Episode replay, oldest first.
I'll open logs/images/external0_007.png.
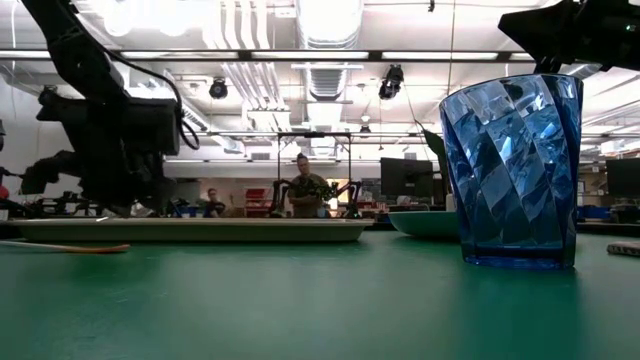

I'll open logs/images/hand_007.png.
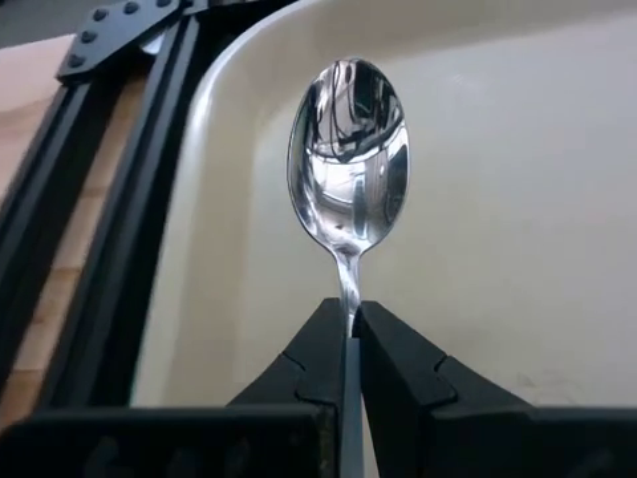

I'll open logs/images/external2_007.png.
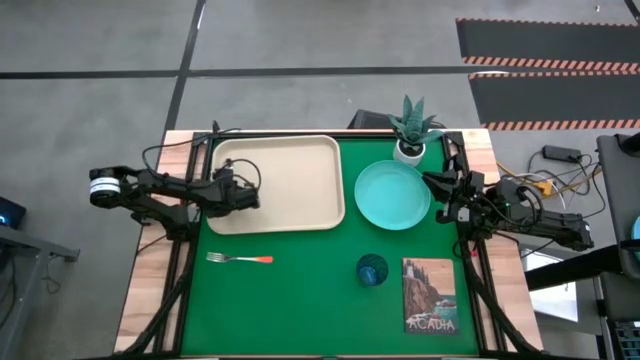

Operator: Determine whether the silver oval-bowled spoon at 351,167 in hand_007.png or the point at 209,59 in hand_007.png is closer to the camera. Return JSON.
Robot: {"result": "silver oval-bowled spoon at 351,167 in hand_007.png"}
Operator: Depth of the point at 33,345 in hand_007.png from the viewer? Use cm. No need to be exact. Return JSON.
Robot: {"result_cm": 16}
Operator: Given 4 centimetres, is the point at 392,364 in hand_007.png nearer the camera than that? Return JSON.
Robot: {"result": false}
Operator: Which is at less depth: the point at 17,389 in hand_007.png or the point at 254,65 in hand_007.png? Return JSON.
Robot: {"result": "point at 17,389 in hand_007.png"}
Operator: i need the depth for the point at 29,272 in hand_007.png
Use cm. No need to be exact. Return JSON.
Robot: {"result_cm": 17}
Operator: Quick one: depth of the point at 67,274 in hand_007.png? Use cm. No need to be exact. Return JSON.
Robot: {"result_cm": 17}
